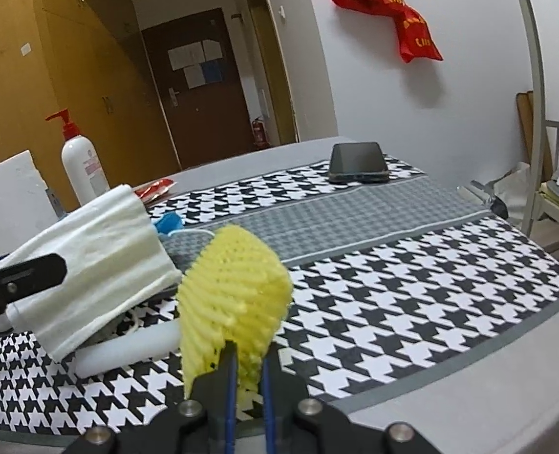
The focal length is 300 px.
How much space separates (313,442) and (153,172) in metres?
2.846

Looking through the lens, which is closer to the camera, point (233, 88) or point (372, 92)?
point (372, 92)

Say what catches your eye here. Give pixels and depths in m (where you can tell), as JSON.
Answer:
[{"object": "yellow foam net", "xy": [238, 281]}, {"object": "white roll", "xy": [125, 350], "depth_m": 0.157}]

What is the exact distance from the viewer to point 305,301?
19.1 cm

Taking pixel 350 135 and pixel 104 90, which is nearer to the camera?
pixel 350 135

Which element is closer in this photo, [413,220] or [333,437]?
[333,437]

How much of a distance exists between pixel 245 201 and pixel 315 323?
0.218 metres

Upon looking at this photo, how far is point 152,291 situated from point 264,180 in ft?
0.846

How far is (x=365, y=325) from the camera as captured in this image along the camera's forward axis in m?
0.164

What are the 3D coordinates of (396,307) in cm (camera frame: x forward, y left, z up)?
(17.2, -7.4, -4.8)

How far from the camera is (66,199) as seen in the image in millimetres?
1321

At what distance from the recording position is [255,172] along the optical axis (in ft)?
1.514

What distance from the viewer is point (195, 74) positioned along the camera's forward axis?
3373mm

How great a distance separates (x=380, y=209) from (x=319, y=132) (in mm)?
1457

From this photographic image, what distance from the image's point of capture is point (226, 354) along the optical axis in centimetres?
9.8

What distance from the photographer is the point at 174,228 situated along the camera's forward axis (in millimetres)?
245

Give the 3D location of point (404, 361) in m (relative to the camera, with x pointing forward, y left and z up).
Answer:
(0.136, -0.068, -0.067)

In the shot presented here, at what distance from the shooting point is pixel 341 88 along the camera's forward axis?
125.4cm
